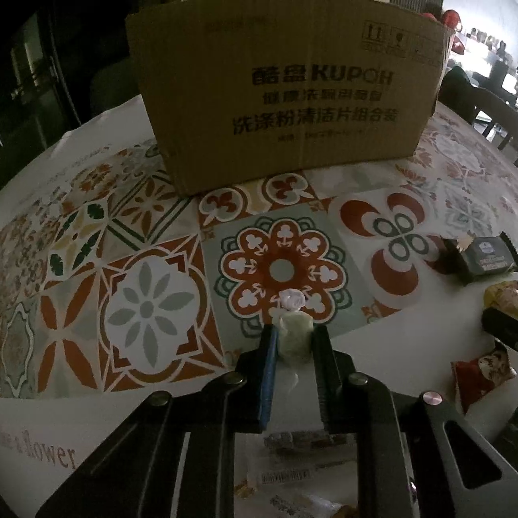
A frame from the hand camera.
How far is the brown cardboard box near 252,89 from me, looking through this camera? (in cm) The distance from the camera to the brown cardboard box near 252,89 is 12 centimetres.
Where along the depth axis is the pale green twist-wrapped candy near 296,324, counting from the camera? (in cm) The camera is separated from the pale green twist-wrapped candy near 296,324 by 12 centimetres.
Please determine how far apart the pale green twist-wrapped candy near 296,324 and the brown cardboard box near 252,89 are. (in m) Measured point to point, the pale green twist-wrapped candy near 296,324 and the brown cardboard box near 252,89 are 0.14 metres apart.
